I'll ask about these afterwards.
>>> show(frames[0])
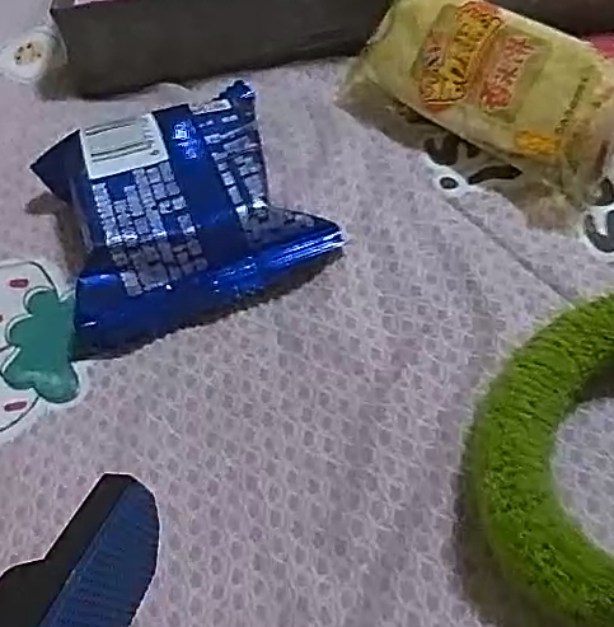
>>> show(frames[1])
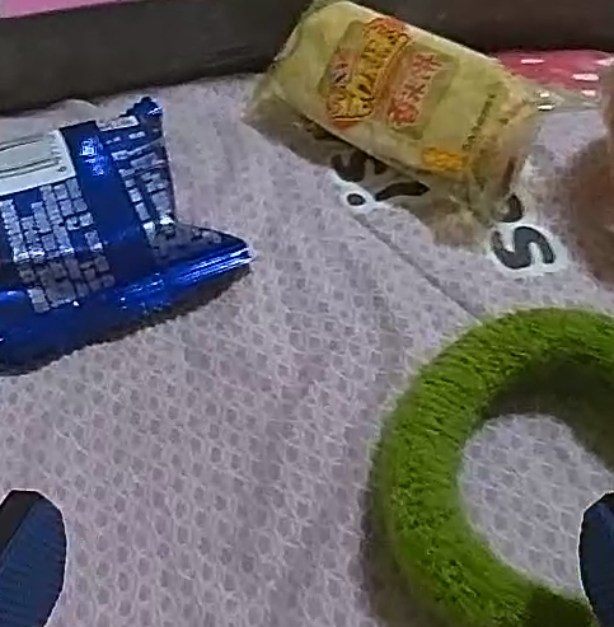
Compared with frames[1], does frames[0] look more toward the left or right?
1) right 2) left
2) left
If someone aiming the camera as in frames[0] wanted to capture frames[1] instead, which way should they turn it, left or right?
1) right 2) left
1) right
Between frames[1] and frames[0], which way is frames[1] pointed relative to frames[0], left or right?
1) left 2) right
2) right
